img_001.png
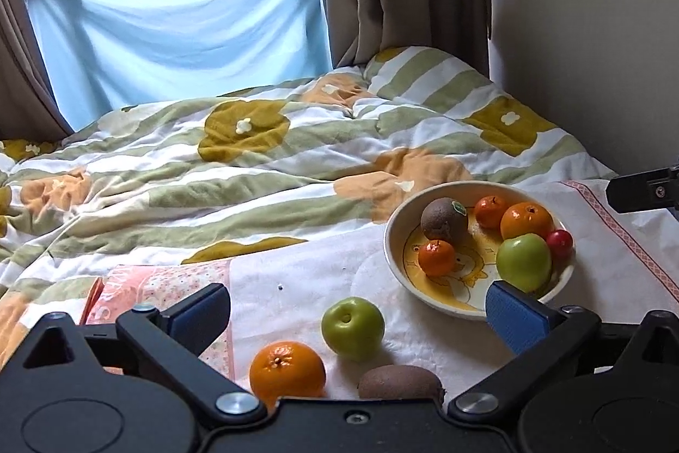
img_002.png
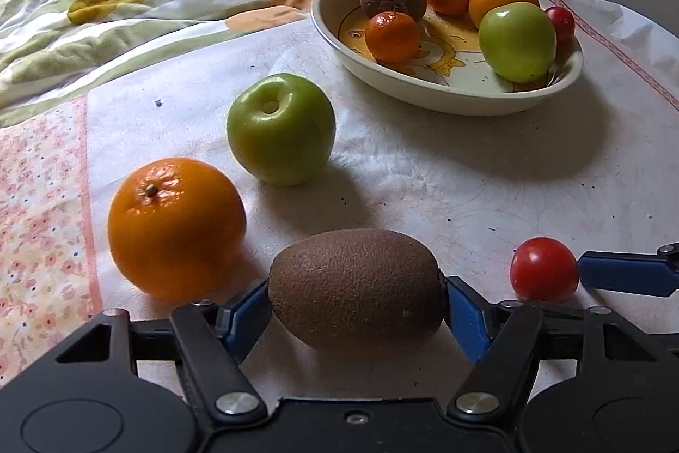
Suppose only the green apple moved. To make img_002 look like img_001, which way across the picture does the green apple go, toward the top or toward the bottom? Toward the bottom.
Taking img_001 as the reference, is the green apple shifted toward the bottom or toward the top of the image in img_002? Toward the top.
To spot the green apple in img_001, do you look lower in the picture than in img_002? Yes.
